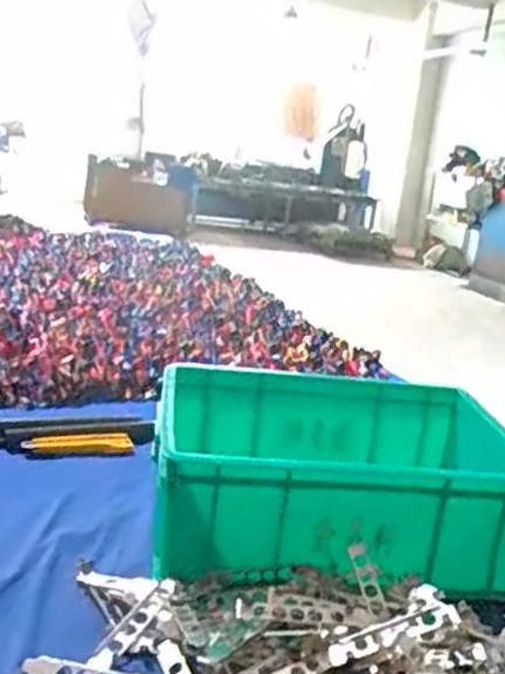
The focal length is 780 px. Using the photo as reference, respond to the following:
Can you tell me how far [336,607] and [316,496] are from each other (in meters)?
0.117

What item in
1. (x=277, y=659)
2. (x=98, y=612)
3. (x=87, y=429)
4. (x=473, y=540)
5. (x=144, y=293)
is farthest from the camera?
(x=144, y=293)

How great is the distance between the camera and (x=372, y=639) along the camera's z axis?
64.4cm

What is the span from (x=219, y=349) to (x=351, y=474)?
89.2 cm

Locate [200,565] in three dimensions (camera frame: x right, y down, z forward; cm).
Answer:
(-5.1, 22.7, 77.3)

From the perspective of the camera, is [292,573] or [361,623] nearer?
[361,623]

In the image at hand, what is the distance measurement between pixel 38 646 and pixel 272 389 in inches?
18.31

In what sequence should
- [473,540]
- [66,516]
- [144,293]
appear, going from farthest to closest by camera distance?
[144,293]
[66,516]
[473,540]

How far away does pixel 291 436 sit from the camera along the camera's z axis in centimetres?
104.9

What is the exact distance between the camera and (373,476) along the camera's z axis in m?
0.765

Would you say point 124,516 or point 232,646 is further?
point 124,516

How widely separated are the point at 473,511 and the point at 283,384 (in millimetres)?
336

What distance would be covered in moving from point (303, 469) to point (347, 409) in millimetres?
289

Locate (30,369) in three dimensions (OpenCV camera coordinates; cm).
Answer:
(-36.4, 5.4, 130.3)

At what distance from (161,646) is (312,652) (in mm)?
130

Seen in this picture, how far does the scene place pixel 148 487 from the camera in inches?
39.73

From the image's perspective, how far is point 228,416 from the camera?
1038 mm

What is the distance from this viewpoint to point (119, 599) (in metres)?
0.736

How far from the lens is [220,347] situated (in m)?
1.647

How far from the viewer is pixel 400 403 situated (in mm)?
1034

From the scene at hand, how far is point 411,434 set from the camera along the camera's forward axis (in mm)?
1049

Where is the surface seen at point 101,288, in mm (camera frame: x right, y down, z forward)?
(-408, -131, 2150)

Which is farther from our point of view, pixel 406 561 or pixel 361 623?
pixel 406 561
